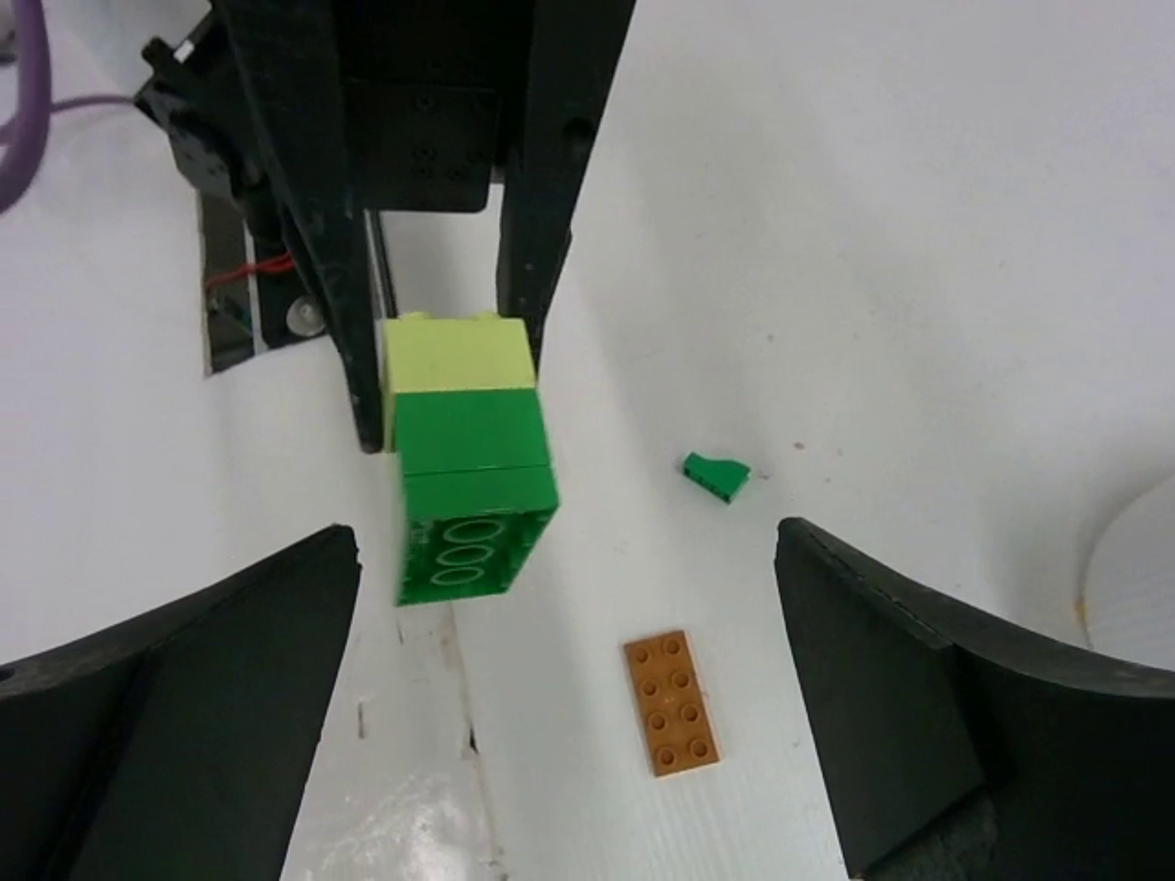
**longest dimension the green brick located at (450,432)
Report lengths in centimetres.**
Probably 3.2 cm.

